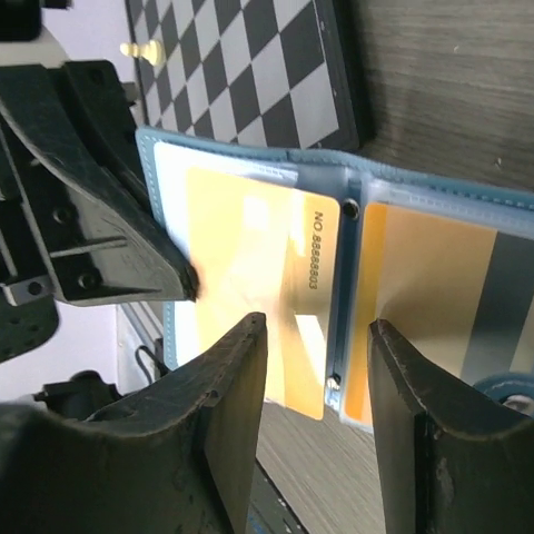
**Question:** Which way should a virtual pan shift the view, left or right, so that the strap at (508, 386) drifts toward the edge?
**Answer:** left

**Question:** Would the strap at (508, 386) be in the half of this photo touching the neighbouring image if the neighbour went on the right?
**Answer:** yes

